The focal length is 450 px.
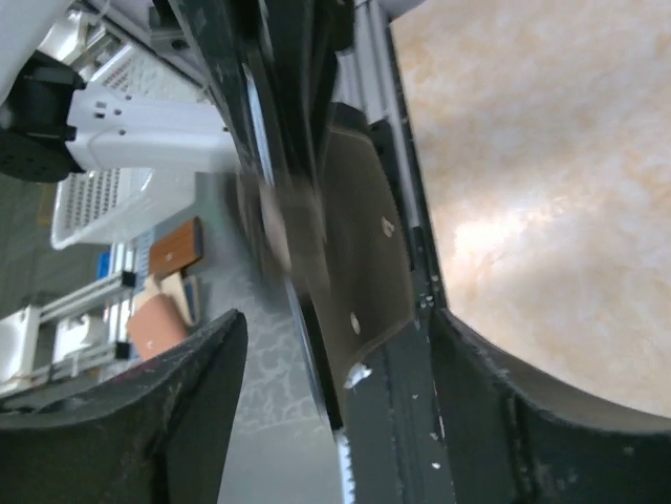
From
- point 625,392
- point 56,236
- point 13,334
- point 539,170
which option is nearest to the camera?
point 625,392

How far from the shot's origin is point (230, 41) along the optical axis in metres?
0.124

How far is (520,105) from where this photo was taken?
0.469 metres

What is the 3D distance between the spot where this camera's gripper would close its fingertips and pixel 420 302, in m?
0.334

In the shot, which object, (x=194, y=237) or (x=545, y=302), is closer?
(x=545, y=302)

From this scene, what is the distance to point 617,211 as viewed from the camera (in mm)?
387

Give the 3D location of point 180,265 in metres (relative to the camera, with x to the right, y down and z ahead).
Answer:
(-0.226, 0.019, 0.671)

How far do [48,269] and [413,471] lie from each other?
2977 mm

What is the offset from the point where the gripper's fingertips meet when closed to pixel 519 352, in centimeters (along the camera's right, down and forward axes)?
(16.5, 6.9, 25.3)

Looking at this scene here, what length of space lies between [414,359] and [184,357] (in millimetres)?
381

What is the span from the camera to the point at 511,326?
0.412m

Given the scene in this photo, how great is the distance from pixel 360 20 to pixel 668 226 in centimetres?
48.2

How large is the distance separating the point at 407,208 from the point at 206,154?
22.4cm

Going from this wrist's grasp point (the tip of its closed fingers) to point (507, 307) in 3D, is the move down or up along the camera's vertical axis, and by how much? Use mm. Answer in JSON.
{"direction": "down", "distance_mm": 30}

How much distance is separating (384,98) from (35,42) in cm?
38.1

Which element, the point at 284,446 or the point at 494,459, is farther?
the point at 284,446

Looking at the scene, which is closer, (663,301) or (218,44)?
(218,44)

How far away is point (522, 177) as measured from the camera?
446 mm

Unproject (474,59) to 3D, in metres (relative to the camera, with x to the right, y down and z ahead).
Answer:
(0.161, -0.222, 0.518)

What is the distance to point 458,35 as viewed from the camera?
0.541 meters

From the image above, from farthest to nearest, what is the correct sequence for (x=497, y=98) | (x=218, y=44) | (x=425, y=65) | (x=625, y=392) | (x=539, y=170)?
1. (x=425, y=65)
2. (x=497, y=98)
3. (x=539, y=170)
4. (x=625, y=392)
5. (x=218, y=44)

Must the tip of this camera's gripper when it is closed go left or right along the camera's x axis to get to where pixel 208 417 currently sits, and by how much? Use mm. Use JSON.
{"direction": "left", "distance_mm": 31}

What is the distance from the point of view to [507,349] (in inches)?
16.09

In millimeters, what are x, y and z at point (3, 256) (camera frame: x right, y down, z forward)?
(-2367, 35, 3283)

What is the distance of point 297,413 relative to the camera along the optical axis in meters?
0.512

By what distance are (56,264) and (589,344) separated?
3.021m

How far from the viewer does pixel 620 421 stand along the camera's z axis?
61mm
